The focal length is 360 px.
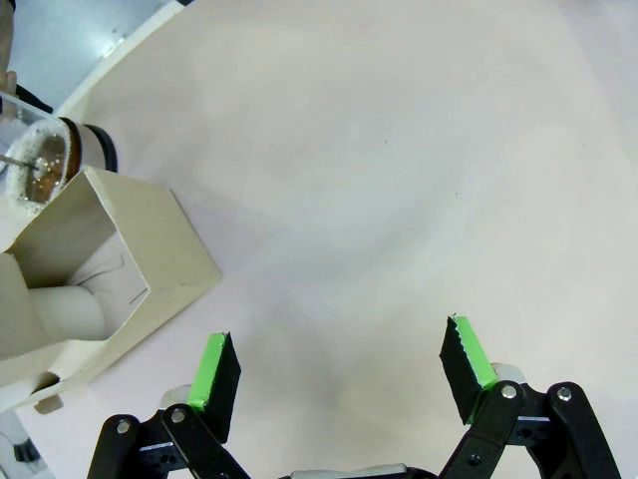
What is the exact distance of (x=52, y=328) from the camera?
0.199m

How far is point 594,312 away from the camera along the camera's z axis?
208 millimetres

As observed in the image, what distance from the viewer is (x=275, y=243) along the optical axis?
24.7 cm

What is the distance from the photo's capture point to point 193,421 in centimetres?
8.8

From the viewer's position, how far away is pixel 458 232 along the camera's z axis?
22.8 centimetres

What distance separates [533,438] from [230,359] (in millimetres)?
107

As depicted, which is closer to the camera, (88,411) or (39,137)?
(39,137)

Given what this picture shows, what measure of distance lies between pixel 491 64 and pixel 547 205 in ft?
0.373

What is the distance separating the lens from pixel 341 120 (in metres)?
0.244

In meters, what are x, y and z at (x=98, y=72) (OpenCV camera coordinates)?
(-0.235, -0.183, 0.303)

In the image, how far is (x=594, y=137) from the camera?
214 mm

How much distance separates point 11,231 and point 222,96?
283 mm

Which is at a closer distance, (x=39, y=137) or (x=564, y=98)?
(x=39, y=137)

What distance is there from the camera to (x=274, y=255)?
0.246 m

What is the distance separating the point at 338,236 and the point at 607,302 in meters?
0.212

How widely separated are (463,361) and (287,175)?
178 millimetres

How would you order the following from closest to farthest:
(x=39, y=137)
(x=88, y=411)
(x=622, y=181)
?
(x=39, y=137) → (x=622, y=181) → (x=88, y=411)

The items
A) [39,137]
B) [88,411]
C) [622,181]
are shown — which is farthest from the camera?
[88,411]

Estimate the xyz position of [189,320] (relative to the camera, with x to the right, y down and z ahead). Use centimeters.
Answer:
(-9.6, 5.6, 25.3)

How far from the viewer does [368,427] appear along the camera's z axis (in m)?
0.229

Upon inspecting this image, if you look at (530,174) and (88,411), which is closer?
(530,174)

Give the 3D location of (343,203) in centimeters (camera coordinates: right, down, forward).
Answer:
(1.7, -2.8, 24.1)

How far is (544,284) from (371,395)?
143mm
